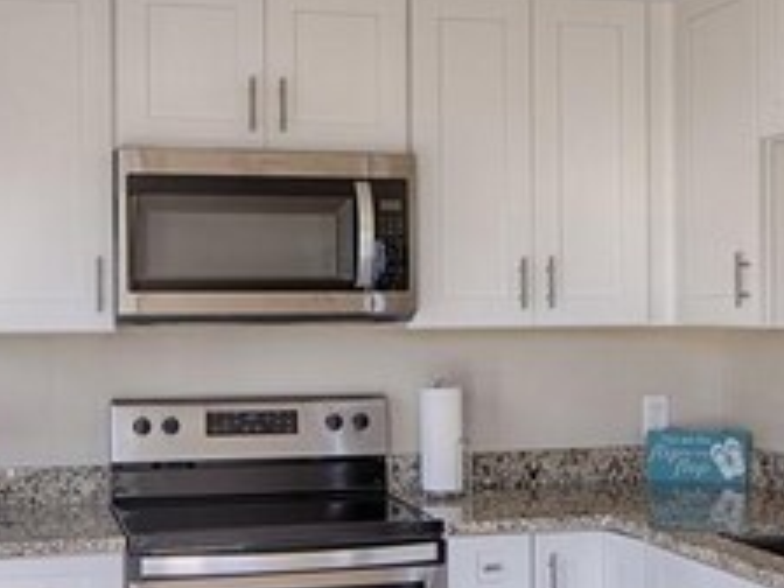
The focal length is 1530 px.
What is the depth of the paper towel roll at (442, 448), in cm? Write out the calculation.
Edge pixels: (441, 384), (443, 499)
Physical size ≈ 30.6 cm
Size in the image = sqrt((443 - 441)^2 + (499 - 384)^2) = 115 px
Distance = focal length * physical size / size in the image = 1530 * 30.6 / 115 = 407.1 cm
